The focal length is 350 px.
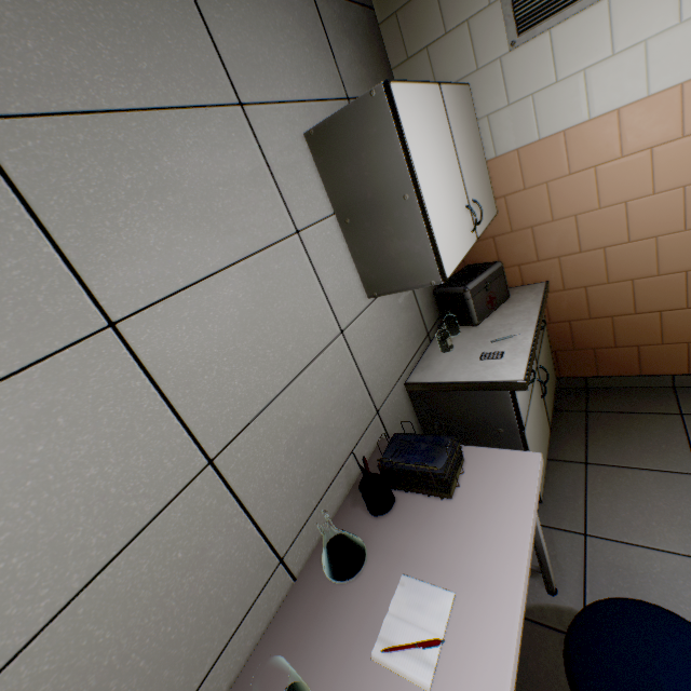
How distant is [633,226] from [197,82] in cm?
242

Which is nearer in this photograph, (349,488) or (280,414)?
(280,414)

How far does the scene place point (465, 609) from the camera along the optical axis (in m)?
0.99

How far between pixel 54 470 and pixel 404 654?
3.32 ft

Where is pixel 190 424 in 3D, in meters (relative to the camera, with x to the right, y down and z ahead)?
(-0.46, 0.24, 1.03)

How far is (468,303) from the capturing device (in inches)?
86.6

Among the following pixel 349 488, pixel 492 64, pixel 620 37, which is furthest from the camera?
pixel 492 64

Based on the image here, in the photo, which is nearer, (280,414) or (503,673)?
(503,673)

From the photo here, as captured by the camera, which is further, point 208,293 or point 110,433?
point 208,293

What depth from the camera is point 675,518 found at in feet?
5.69

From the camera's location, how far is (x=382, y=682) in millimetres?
922

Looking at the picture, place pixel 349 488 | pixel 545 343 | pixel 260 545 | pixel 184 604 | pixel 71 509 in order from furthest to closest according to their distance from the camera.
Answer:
pixel 545 343
pixel 349 488
pixel 260 545
pixel 184 604
pixel 71 509

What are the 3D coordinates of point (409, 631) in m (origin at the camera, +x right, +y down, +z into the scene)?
(0.18, 0.82, 0.99)

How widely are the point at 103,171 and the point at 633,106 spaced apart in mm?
2487

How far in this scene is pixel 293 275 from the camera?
1.42 m

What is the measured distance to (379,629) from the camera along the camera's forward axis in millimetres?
1033

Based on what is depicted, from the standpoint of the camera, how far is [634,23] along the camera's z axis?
169 cm

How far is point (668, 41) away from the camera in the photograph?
1.66m

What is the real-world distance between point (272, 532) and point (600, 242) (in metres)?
2.51

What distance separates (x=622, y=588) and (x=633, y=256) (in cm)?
185

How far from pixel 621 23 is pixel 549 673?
301 centimetres

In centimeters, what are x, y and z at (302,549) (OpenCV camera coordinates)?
(-16, 79, 133)

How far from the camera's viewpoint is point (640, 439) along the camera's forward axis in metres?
2.17
